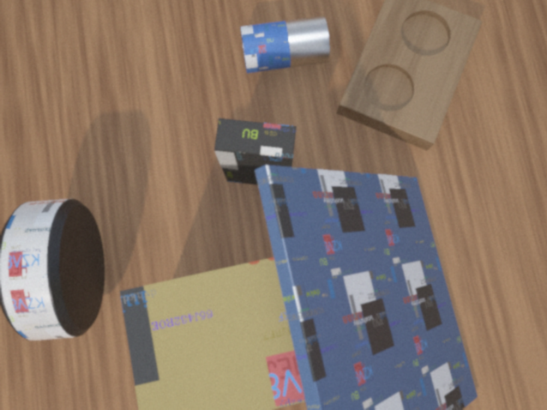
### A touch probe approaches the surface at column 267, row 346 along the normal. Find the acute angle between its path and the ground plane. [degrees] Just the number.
90

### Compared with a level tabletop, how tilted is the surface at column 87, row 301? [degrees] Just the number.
90

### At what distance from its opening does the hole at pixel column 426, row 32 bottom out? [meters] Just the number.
0.006

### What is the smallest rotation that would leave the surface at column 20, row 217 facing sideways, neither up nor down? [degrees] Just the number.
49

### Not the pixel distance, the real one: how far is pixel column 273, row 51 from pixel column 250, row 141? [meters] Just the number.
0.099

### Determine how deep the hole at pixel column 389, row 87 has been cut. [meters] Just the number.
0.005

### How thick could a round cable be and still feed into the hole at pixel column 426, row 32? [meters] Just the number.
0.036

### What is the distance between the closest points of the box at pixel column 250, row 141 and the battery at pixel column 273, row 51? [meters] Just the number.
0.061

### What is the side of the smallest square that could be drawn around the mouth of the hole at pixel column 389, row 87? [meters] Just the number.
0.036

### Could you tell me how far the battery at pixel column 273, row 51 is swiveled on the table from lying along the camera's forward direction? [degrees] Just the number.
83

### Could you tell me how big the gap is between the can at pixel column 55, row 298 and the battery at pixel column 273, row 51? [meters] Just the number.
0.147

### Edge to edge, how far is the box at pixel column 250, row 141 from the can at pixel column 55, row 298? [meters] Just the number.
0.090

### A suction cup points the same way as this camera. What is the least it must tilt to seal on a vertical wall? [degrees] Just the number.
80

